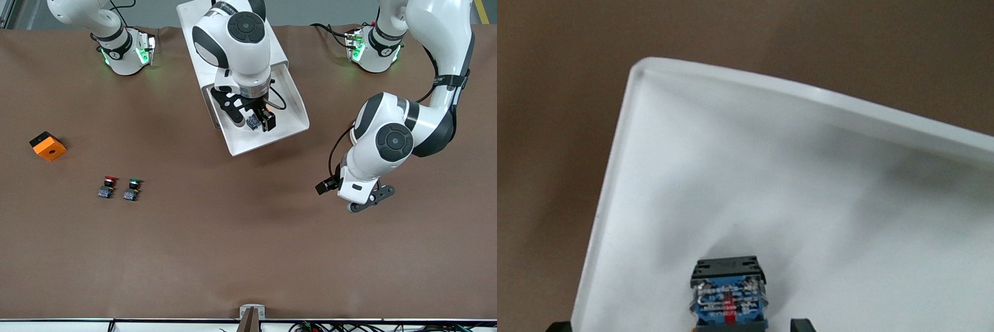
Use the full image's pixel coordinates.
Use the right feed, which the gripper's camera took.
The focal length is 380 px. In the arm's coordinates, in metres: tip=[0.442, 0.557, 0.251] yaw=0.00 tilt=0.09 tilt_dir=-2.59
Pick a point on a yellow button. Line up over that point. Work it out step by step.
Yellow button: pixel (729, 329)
Spot straight below the gripper: (693, 282)
Gap right in the picture ≈ 0.020 m
Gap up in the picture ≈ -0.020 m
Picture right, in the arm's axes = (cos(yaw), sin(yaw)) = (cos(0.00), sin(0.00)) = (1.000, 0.000)
Picture up, in the arm's axes = (-sin(yaw), cos(yaw)) = (0.000, 1.000)
Move = gap right × picture right + gap up × picture up = 0.020 × (1.000, 0.000) + (-0.020) × (0.000, 1.000) = (0.020, -0.020) m
Target = tip + move = (0.442, 0.557) + (0.020, -0.020) = (0.462, 0.537) m
Distance to move = √(0.020² + (-0.020)²) = 0.028 m
Lined up before the move (within 0.02 m)? 0.028 ≥ 0.02, so no
